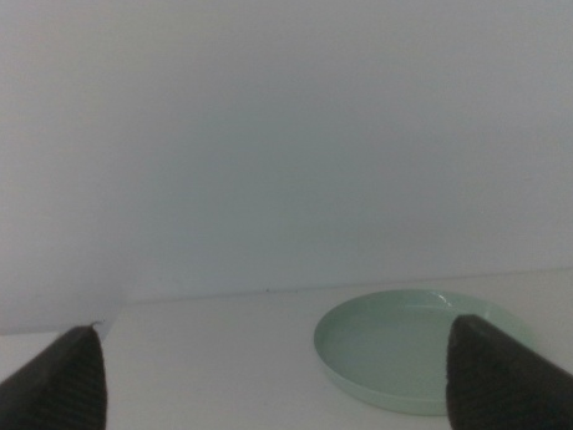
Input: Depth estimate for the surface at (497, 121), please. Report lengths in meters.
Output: 0.607
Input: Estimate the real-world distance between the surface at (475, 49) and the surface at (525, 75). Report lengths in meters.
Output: 0.060
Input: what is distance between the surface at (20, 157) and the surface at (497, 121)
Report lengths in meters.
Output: 0.509
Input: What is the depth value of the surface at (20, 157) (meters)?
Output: 0.598
